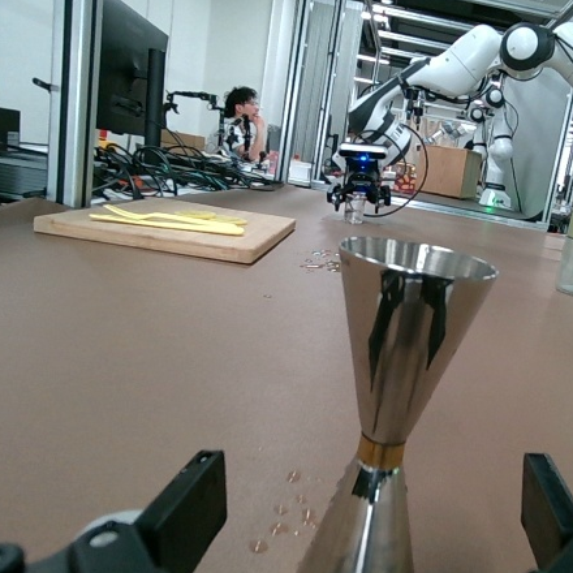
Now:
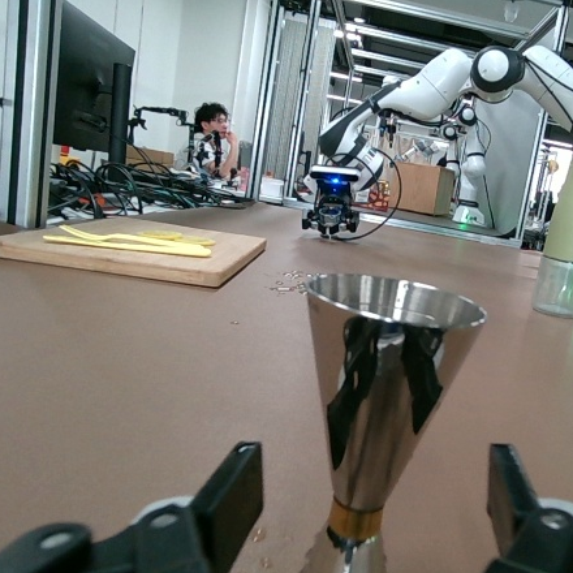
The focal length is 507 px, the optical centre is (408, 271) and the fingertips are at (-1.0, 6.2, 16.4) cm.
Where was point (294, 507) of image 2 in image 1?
[325, 455]
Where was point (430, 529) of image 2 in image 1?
[450, 480]
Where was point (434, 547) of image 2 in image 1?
[454, 494]
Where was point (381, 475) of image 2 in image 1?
[403, 410]
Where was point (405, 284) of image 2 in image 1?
[426, 247]
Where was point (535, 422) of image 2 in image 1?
[554, 394]
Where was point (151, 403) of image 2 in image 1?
[194, 364]
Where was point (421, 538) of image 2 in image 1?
[442, 486]
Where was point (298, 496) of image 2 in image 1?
[329, 447]
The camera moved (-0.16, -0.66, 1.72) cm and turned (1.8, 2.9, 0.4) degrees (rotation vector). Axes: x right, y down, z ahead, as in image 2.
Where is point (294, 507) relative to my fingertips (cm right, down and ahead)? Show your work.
Same point in image 1: (325, 455)
Lens distortion: small
Corrected for the turn = (325, 455) rotated by (-1.8, -2.9, -0.4) degrees = (299, 476)
Parallax in y = 476 - 507 = -31 px
Pixels from centre = 476 - 271 = 205 px
Depth = (focal length · move down - pixels from centre · move ahead) / parallax = (507 · (-0.66) - 205 · 1.72) / (-31) = (-334.62 - 352.6) / (-31) = -687.22 / (-31) = 22.2 cm
Right of the camera = (x - centre x) · depth / focal length = (294 - 408) · 22.2 / 507 = -5.0 cm
Down from the camera = (y - centre y) · depth / focal length = (507 - 271) · 22.2 / 507 = 10.3 cm
From the fingertips = (right, down, depth) - fingertips = (-5.0, 10.3, 22.2) - (-1.0, 6.2, 16.4) = (-4.0, 4.1, 5.8) cm
Between the fingers? no
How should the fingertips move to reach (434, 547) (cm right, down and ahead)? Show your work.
Same point in image 1: (454, 494)
Lens distortion: small
Corrected for the turn = (454, 494) rotated by (-1.8, -2.9, -0.4) degrees = (430, 512)
Parallax in y = 512 - 547 = -35 px
Pixels from centre = 512 - 271 = 241 px
Depth = (focal length · move down - pixels from centre · move ahead) / parallax = (507 · (-0.66) - 241 · 1.72) / (-35) = (-334.62 - 414.52) / (-35) = -749.14 / (-35) = 21.4 cm
Right of the camera ≈ 1.1 cm
Down from the camera ≈ 11.8 cm
From the fingertips = (right, down, depth) - fingertips = (1.1, 11.8, 21.4) - (-1.0, 6.2, 16.4) = (2.1, 5.6, 5.0) cm
Between the fingers? no
